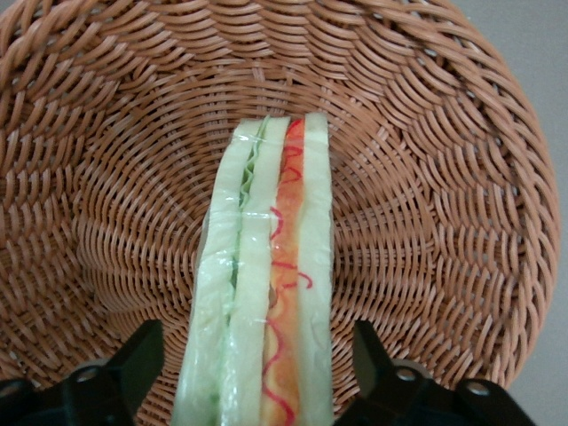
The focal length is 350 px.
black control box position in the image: Can't see any black control box
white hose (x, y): Not in view
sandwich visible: YES
